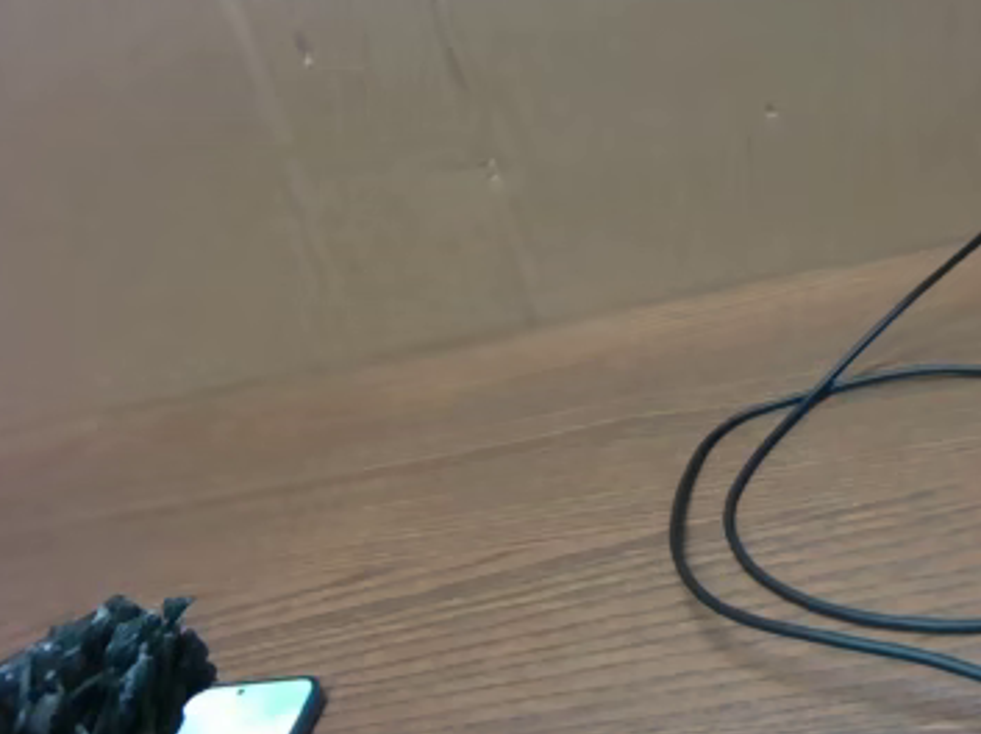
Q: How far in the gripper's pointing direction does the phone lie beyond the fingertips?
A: 0.192 meters
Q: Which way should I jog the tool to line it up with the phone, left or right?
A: left
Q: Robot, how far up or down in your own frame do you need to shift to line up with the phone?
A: down by 0.228 meters
